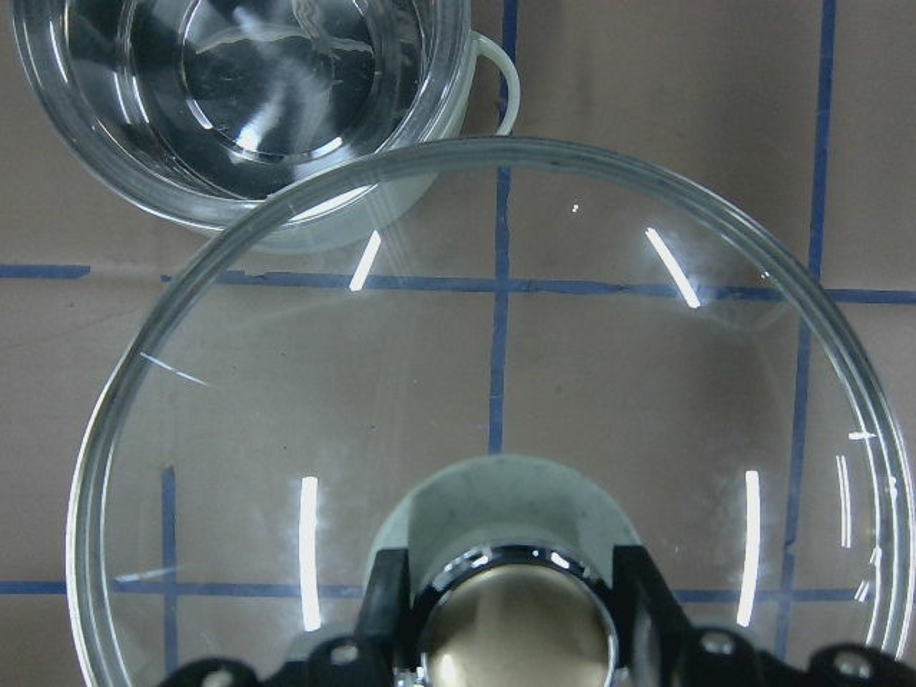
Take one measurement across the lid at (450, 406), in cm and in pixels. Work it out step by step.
Physical size ≈ 23.3 cm
Opposite edges: (93, 418), (881, 393)
Size in pixels = √((881 - 93)² + (418 - 393)²) = 788 px
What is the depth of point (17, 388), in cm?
49.1
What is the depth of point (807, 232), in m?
0.502
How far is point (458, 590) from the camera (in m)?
0.139
